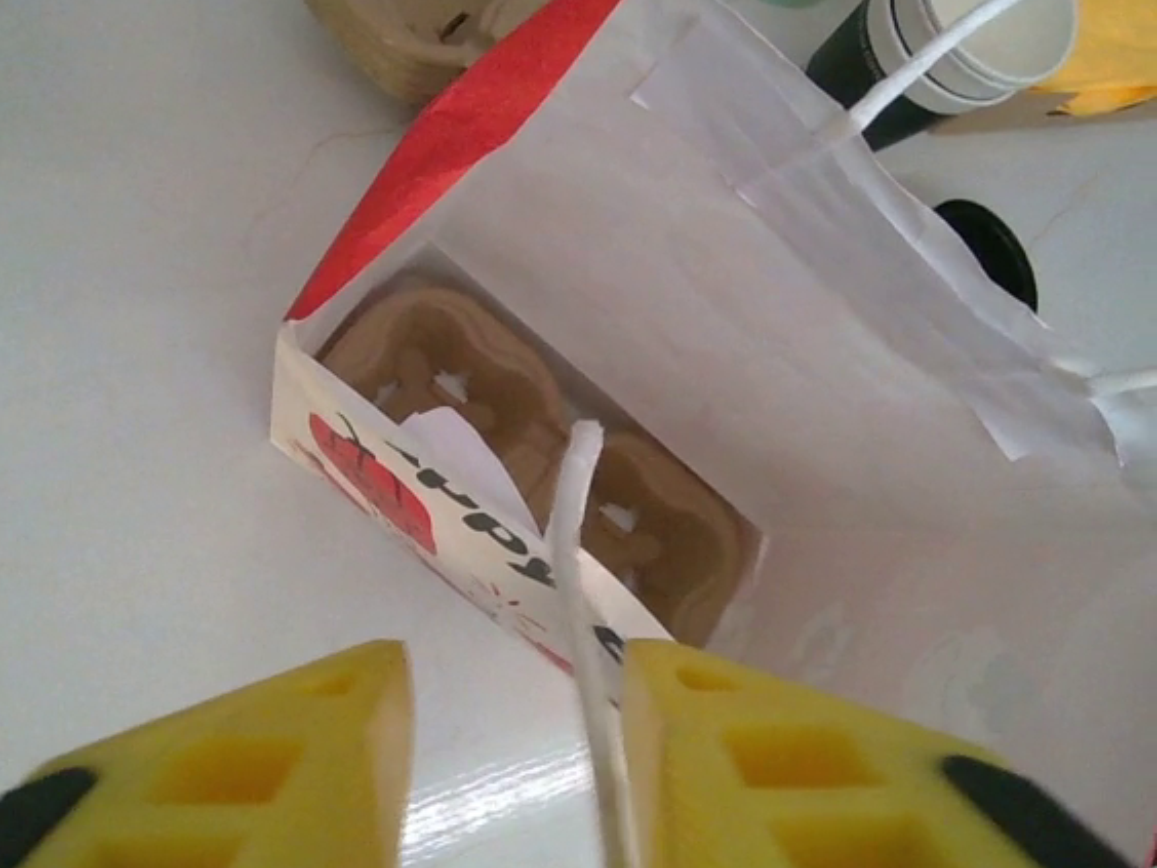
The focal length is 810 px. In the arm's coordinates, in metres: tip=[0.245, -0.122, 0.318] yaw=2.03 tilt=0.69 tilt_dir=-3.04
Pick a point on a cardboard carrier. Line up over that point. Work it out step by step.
Cardboard carrier: pixel (522, 405)
Spot straight below the gripper: (341, 572)
Gap right in the image ≈ 0.078 m
Gap up in the image ≈ 0.075 m
Image right, in the arm's axes = (cos(yaw), sin(yaw)) = (cos(2.03), sin(2.03)) = (-0.443, 0.896)
Image up, in the arm's axes = (-sin(yaw), cos(yaw)) = (-0.896, -0.443)
Move = gap right * image right + gap up * image up = 0.078 * (-0.443, 0.896) + 0.075 * (-0.896, -0.443) = (-0.102, 0.037) m
New position = tip + move = (0.245, -0.122) + (-0.102, 0.037) = (0.143, -0.085) m
Length of the move = sqrt((-0.102)^2 + 0.037^2) = 0.109 m
Lined up to begin with (within 0.02 m)? 0.109 >= 0.02, so no
